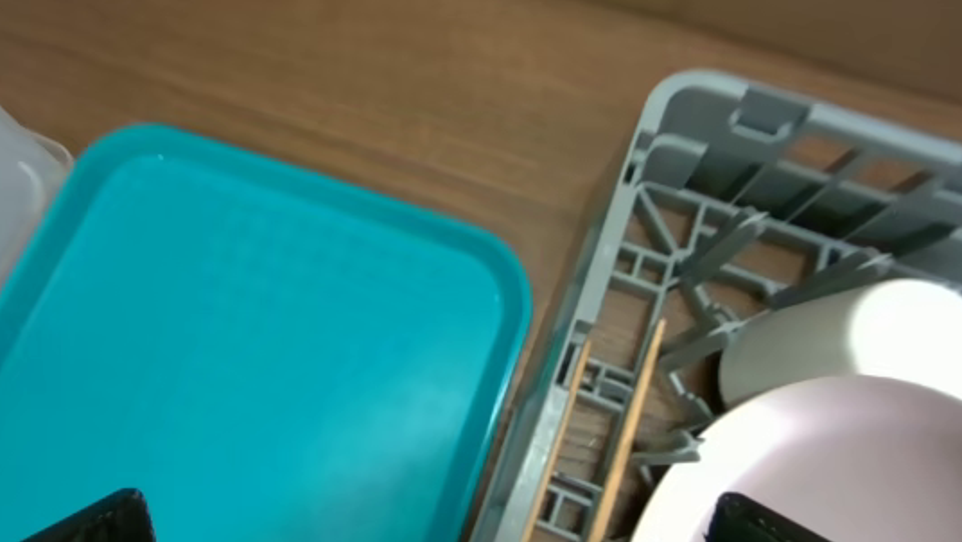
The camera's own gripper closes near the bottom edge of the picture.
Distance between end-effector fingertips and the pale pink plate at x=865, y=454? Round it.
22 centimeters.
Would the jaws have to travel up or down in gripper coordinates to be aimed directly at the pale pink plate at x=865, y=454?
Down.
